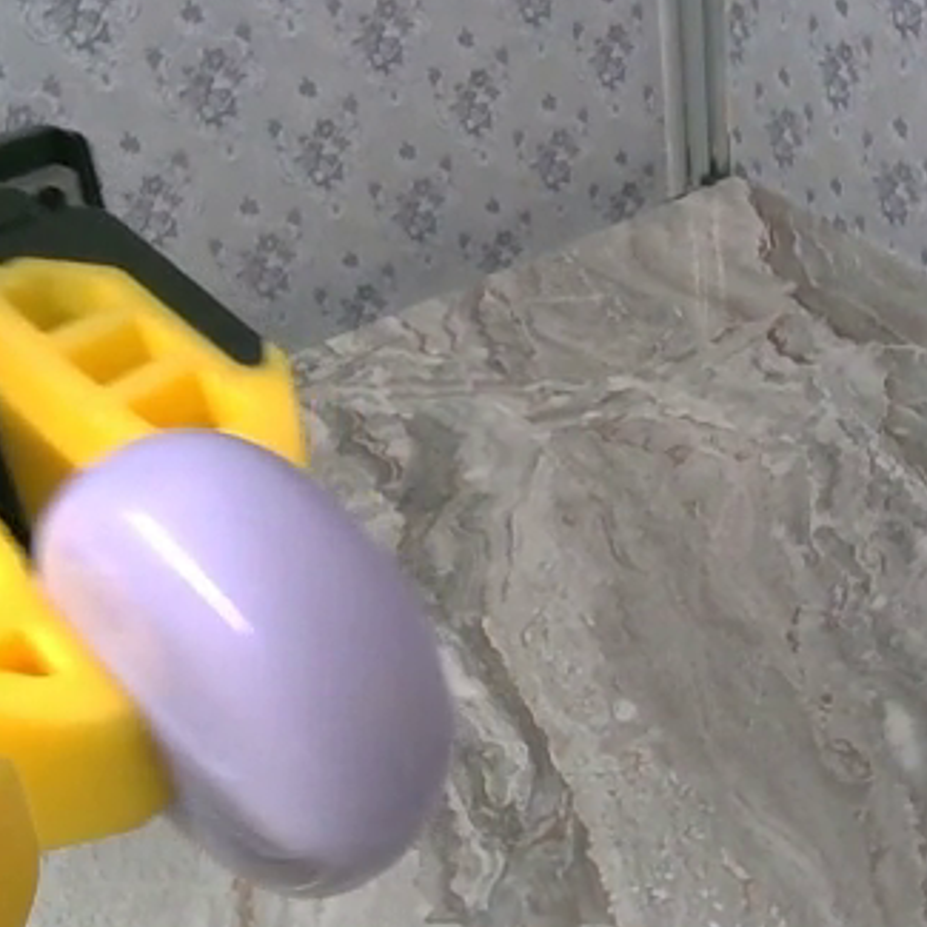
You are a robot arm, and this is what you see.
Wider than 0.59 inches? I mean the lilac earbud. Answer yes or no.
Yes
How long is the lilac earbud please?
1.8 inches
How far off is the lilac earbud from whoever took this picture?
3.7 inches
